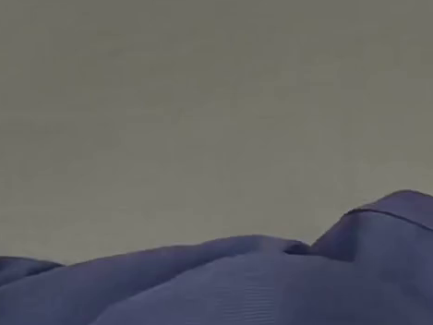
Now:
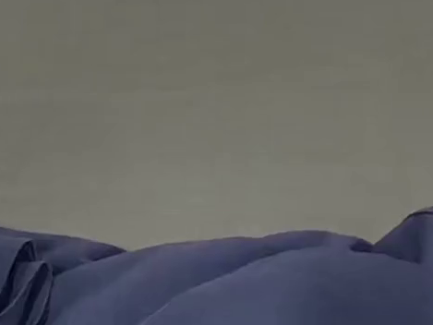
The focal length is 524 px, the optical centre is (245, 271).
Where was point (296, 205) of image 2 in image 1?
[240, 211]
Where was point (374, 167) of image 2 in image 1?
[318, 169]
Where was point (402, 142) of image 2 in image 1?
[348, 142]
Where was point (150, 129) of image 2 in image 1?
[98, 145]
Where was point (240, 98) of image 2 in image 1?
[186, 108]
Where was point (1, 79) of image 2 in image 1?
out of view
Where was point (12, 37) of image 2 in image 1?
out of view
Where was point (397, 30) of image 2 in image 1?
[345, 30]
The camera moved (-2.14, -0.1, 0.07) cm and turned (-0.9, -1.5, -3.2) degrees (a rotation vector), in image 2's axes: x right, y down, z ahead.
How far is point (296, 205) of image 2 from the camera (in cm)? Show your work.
Match in image 1: (240, 211)
Lens distortion: small
Corrected for the turn = (240, 211) rotated by (0.9, 1.5, 3.2) degrees = (257, 203)
Shift in x = 257 - 296 = -39 px
Pixels from centre = 257 - 245 = 12 px
Depth = (focal length * move right - pixels from centre * move ahead) / shift = (524 * (-2.14) - 12 * 0.07) / (-39) = (-1121.36 - 0.84) / (-39) = -1122.2 / (-39) = 28.8 cm
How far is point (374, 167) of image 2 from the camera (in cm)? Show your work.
Match in image 1: (318, 169)
Lens distortion: too large to triangulate
Depth ~ 29.2 cm
